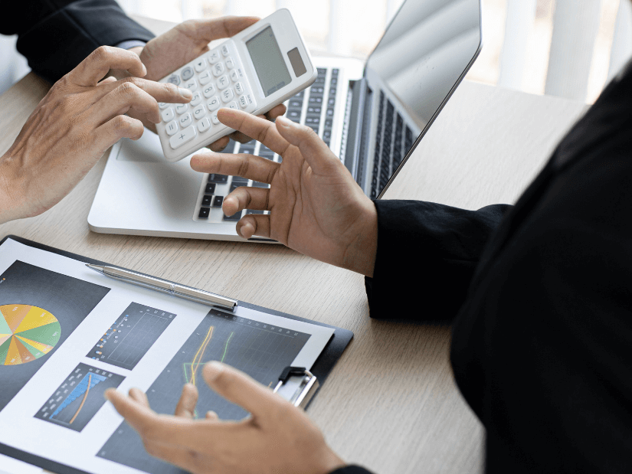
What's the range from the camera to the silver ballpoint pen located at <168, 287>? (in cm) Roughly 80.1 centimeters.
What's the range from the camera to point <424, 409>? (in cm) Roughly 72.9 centimeters.
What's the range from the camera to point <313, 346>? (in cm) Roughly 76.5 centimeters.
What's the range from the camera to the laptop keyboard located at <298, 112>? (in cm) Roughly 101.7 centimeters.
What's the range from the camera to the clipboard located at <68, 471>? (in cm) Roughly 68.0 centimeters.
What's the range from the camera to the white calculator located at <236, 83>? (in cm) Roughly 92.7 centimeters.
